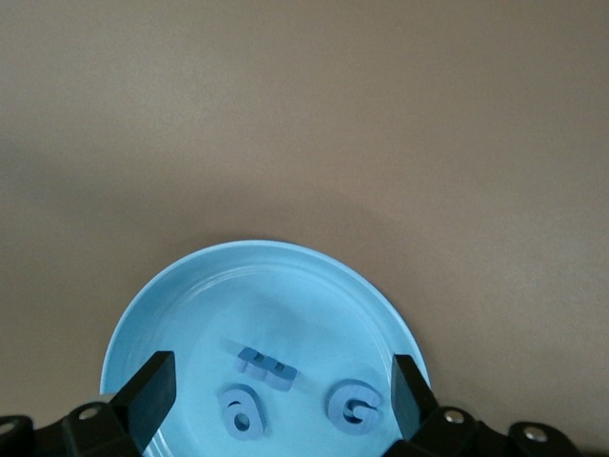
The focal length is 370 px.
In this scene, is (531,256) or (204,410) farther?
(204,410)

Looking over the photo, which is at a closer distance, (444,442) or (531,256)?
(444,442)

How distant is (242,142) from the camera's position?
0.240 meters

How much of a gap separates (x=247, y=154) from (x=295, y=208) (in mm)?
47

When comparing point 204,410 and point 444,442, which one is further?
point 204,410

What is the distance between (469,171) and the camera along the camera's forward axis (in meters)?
0.223

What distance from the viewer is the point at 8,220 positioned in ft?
0.852

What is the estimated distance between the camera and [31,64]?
0.258m

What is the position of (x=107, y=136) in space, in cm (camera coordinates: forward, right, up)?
(25.1, -13.7, 6.6)

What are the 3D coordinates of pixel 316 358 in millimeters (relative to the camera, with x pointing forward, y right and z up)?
(230, 6, -79)

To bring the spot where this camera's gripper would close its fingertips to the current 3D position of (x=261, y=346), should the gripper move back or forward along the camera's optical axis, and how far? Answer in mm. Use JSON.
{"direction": "forward", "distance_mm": 70}

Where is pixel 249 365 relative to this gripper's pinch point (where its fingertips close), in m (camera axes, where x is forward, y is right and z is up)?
(0.053, -0.024, -0.016)

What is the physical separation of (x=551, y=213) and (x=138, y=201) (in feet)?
0.857

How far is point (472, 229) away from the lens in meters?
0.223

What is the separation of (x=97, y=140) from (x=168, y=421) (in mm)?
195

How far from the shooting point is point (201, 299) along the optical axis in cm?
23.5

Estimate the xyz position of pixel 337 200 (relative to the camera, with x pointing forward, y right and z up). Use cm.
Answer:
(23.3, 1.9, 2.0)

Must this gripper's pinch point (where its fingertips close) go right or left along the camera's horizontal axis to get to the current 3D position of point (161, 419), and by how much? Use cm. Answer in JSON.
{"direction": "left", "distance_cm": 4.4}

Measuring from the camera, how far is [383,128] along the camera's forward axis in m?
0.229

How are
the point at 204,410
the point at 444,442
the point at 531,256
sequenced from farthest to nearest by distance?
the point at 204,410 > the point at 531,256 > the point at 444,442

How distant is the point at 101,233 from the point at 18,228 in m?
0.064

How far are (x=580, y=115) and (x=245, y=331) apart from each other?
0.242 m

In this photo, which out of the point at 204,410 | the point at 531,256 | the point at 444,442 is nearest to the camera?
the point at 444,442

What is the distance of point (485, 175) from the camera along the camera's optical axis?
8.74 inches

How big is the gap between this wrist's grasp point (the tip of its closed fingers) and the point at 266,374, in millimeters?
58

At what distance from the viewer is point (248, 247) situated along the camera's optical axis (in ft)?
0.701

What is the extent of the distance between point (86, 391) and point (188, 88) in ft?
0.719
